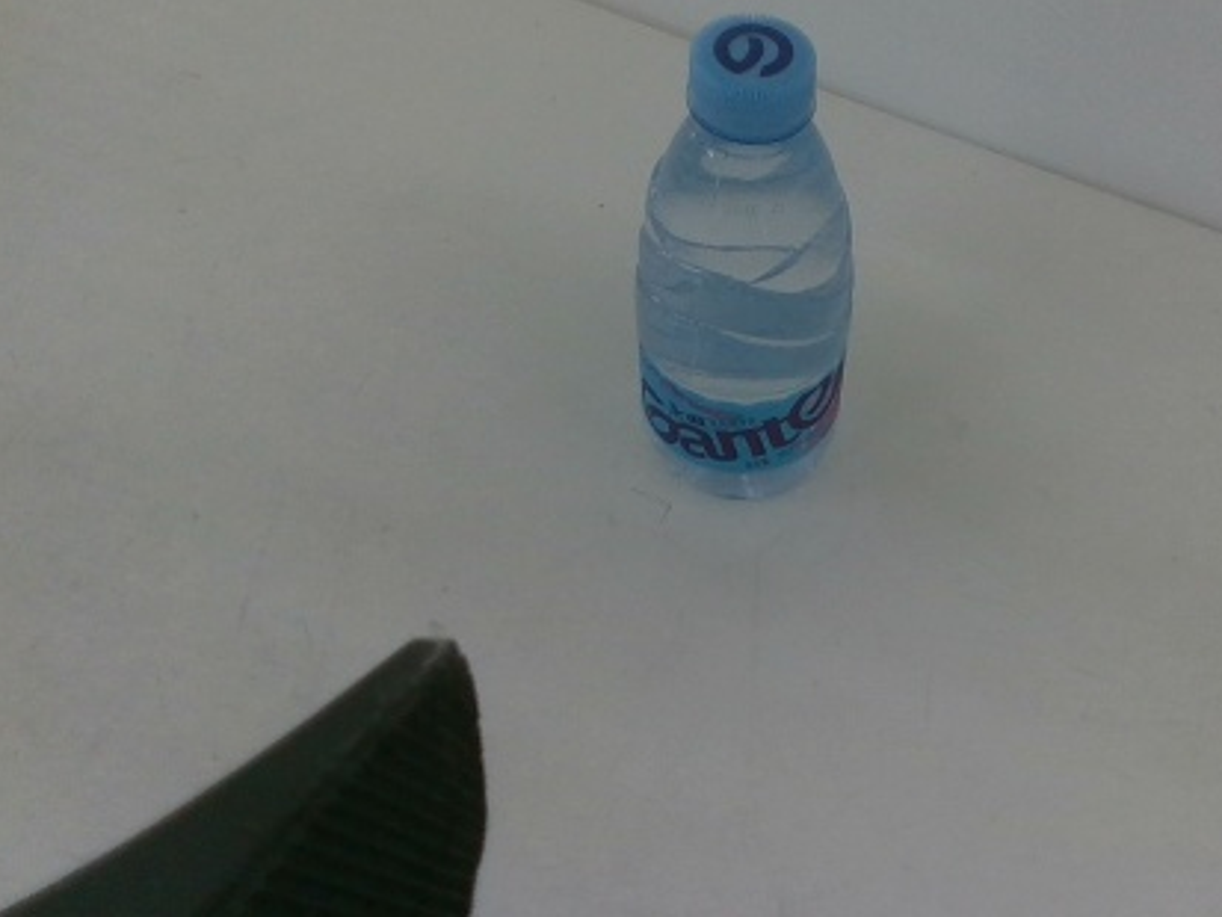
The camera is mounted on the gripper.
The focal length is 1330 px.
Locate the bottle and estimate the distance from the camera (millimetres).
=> x=750, y=270, 362 mm
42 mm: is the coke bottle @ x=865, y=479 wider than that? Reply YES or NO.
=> I'd need a view that shows the coke bottle, and this one doesn't.
